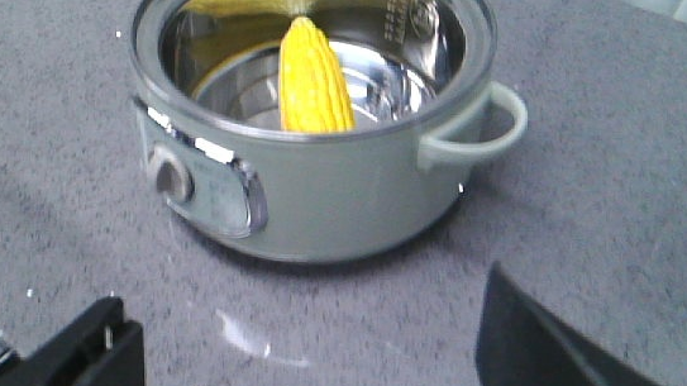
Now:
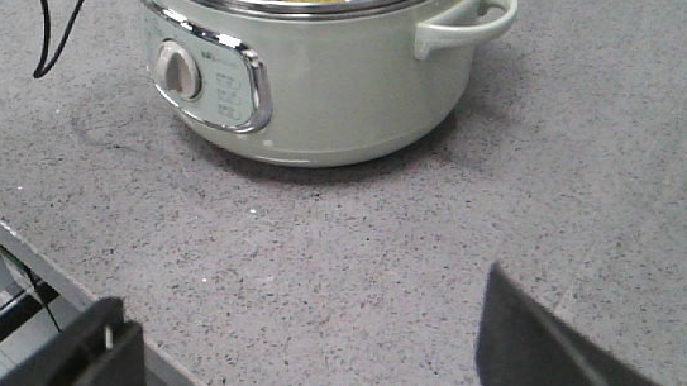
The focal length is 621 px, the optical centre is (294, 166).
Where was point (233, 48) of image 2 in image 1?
[226, 164]
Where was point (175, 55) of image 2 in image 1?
[166, 162]
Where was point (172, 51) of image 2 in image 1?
[163, 158]
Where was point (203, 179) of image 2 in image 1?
[196, 269]
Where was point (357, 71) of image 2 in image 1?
[357, 183]
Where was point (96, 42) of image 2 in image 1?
[87, 101]
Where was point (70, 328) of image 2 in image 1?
on the gripper
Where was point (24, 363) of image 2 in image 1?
on the gripper
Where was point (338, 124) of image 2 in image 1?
[336, 230]
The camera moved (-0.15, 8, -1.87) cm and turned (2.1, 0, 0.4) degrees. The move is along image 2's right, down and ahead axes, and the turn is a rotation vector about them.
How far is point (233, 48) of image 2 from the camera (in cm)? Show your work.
In image 1: (226, 164)
Lens distortion: small
With the camera's turn undone = (226, 164) rotated by (-2.1, 0, -0.4) degrees = (226, 187)
Shift in y = 187 - 48 = 139 px
Pixels from centre = 187 - 166 = 21 px
Depth = (focal length * move down - pixels from centre * move ahead) / shift = (621 * 8 - 21 * (-1.87)) / 139 = (4968 - (-39.27)) / 139 = 5007.27 / 139 = 36.0 cm
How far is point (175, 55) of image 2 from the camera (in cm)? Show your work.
In image 1: (166, 162)
Lens distortion: small
With the camera's turn undone = (166, 162) rotated by (-2.1, 0, -0.4) degrees = (166, 186)
Shift in y = 186 - 55 = 131 px
Pixels from centre = 186 - 166 = 20 px
Depth = (focal length * move down - pixels from centre * move ahead) / shift = (621 * 8 - 20 * (-1.87)) / 131 = (4968 - (-37.4)) / 131 = 5005.4 / 131 = 38.2 cm
